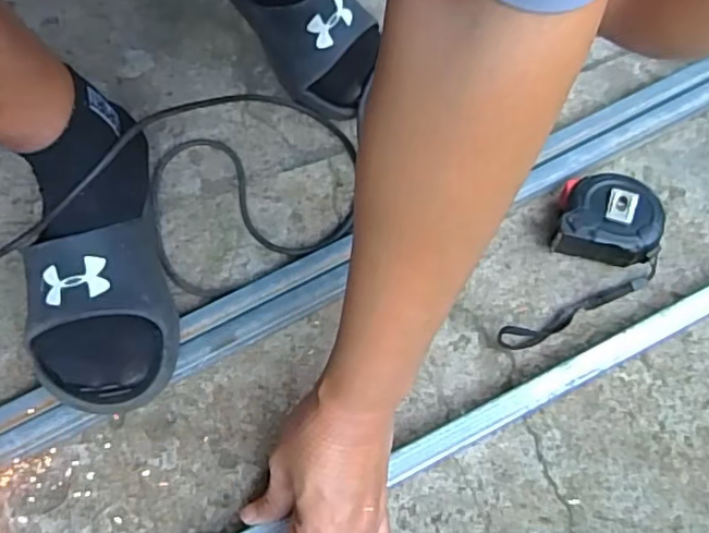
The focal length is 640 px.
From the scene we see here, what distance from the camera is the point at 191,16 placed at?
70.1 cm

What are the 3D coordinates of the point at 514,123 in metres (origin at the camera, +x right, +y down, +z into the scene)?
(0.065, -0.058, 0.263)

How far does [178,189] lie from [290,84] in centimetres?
15.5

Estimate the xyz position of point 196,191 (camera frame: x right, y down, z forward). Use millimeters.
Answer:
(-150, -71, 600)

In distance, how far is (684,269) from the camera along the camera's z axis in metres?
0.56

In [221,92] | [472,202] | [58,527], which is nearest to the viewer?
[472,202]

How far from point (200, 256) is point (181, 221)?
0.05 meters

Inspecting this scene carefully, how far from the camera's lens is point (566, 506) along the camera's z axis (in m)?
0.47

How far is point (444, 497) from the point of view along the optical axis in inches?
18.44

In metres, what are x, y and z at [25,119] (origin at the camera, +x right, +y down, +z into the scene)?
(-0.213, -0.095, 0.405)

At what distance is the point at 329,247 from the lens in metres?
0.54

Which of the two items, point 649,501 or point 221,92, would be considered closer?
point 649,501

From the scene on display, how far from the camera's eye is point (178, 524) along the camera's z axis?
45.7 cm

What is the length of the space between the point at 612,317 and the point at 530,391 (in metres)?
0.11

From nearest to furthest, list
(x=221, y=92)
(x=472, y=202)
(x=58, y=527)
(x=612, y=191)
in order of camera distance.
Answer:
(x=472, y=202)
(x=58, y=527)
(x=612, y=191)
(x=221, y=92)

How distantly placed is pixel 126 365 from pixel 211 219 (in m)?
0.18

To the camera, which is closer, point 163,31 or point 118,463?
point 118,463

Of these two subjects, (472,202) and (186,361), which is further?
(186,361)

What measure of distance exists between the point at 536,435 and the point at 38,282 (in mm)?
399

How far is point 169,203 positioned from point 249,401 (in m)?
0.21

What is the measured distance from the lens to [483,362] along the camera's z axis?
0.52m

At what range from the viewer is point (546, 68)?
0.25 m

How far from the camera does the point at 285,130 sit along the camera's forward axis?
63.2 cm
